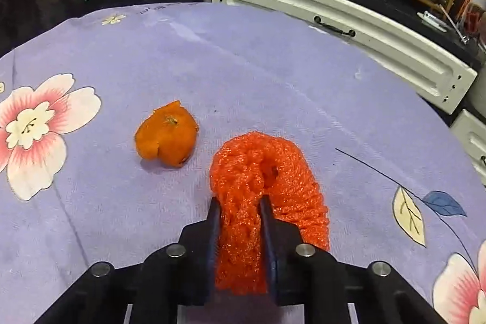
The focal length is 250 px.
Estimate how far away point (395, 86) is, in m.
0.262
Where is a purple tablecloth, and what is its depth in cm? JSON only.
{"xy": [240, 70], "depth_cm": 24.4}
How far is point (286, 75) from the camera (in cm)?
24.6
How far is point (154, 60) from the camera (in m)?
0.246
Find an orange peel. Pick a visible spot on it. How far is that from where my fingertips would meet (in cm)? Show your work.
Where the fingertips would meet: pixel (240, 205), depth ≈ 13.1 cm
Orange peel: pixel (168, 135), depth ≈ 15.4 cm
Ahead = object depth - fingertip depth = 15.4 - 13.1 = 2.3 cm
Right of the fingertips ≈ -4.6 cm
Down from the fingertips ≈ -3.8 cm
Distance = √(ahead² + right² + down²) = √(2.3² + (-4.6)² + (-3.8)²) = 6.4 cm
